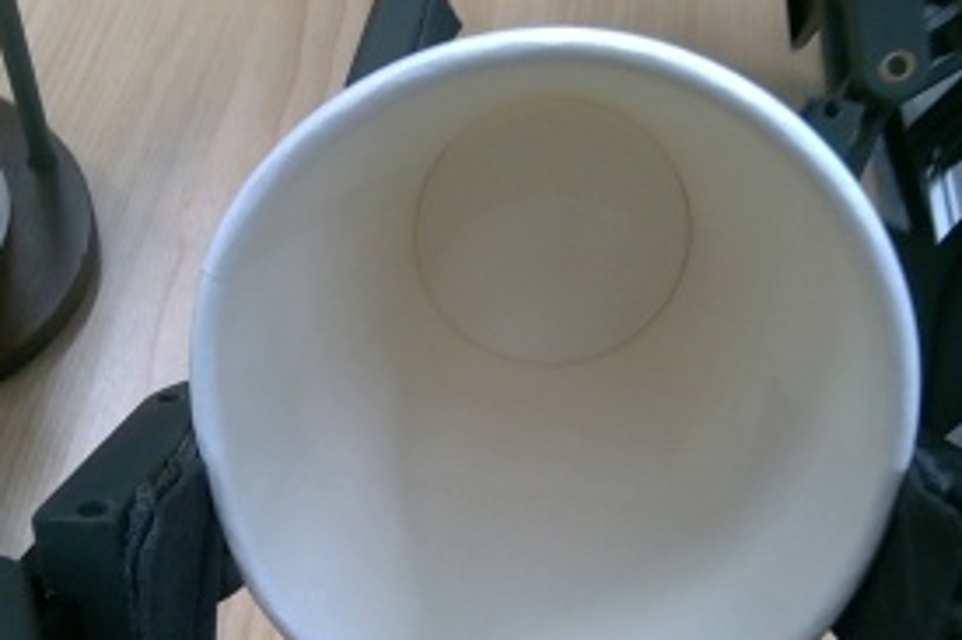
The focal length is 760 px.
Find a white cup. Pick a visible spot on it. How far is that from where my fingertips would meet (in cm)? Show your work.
Where the fingertips would meet: at (494, 426), depth: about 11.2 cm
White cup: at (554, 361), depth: about 13.4 cm
Ahead = object depth - fingertip depth = 13.4 - 11.2 = 2.2 cm
Right of the fingertips: about 1.2 cm
Down from the fingertips: about -1.1 cm
Total distance = sqrt(ahead^2 + right^2 + down^2) = sqrt(2.2^2 + 1.2^2 + (-1.1)^2) = 2.7 cm
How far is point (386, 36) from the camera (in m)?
0.13
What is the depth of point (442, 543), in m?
0.10
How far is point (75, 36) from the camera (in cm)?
26.0
